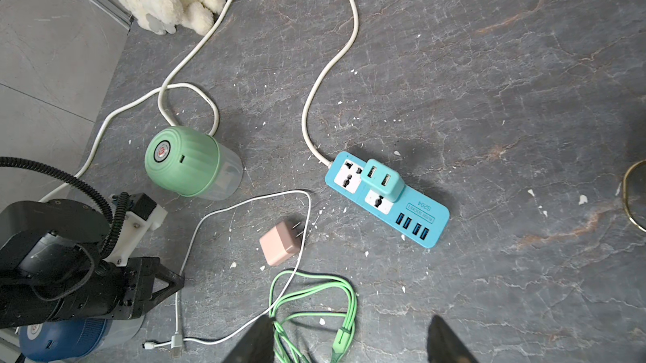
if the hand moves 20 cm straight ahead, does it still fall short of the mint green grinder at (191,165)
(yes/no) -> yes
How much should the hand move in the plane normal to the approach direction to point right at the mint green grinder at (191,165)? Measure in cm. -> left 21.1 cm, down 5.9 cm
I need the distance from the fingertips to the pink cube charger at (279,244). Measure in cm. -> 28.4 cm
